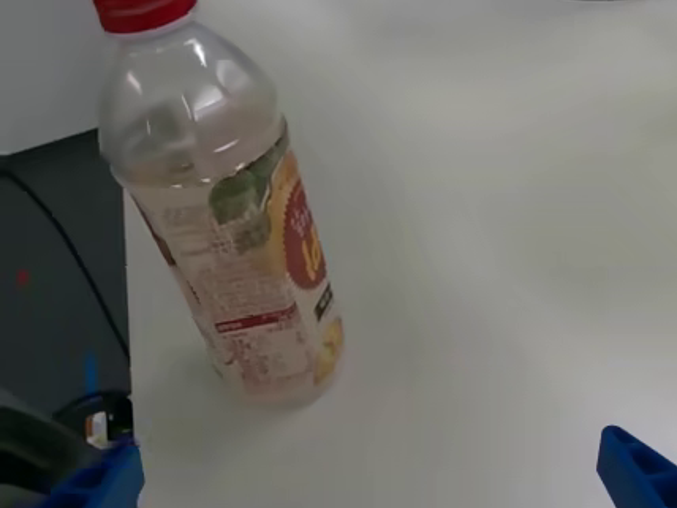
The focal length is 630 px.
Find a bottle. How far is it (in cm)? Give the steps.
Location: (204, 147)
Endpoints: (136, 204), (285, 124)
Apparent size = √((285 − 136)² + (204 − 124)²) = 169 px
Physical size ≈ 6.1 cm
Depth = focal length × physical size / apparent size = 630 × 6.1 / 169 = 22.7 cm
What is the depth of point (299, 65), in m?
0.570
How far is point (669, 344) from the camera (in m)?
0.310
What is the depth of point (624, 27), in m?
0.550
